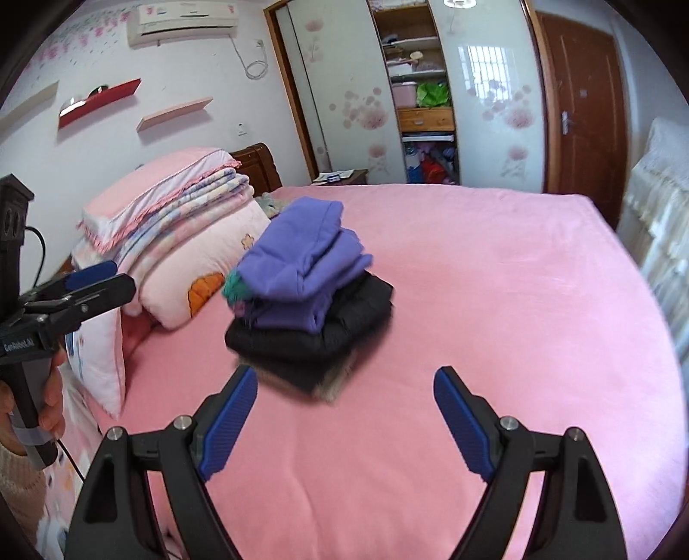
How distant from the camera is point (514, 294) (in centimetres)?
60.0

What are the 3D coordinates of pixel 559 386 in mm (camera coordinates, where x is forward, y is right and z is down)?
(375, 423, 177)

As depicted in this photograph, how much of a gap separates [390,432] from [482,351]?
25.7 centimetres

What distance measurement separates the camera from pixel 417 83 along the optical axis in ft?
5.205

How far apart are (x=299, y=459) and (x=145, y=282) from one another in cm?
70.3

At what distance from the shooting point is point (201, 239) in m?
0.816

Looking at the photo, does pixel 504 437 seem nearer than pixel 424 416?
Yes

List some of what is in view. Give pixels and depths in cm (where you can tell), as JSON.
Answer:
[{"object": "folded purple garment", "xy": [302, 263]}, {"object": "pink bed", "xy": [495, 280], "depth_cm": 65.7}, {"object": "folded black garment", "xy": [319, 340], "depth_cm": 43.1}]

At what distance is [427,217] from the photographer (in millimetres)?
1046

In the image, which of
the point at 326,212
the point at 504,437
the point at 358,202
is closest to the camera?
the point at 504,437

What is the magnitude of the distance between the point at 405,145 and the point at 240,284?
210.6 centimetres

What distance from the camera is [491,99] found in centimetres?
129.0

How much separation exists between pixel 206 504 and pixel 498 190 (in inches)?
61.06

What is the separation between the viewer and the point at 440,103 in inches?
61.88

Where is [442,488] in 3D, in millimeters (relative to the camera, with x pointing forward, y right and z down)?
(317, 151, 302)

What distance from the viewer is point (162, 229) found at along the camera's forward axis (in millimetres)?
672

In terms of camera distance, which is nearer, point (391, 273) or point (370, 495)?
point (370, 495)

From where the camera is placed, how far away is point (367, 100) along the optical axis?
1.708m
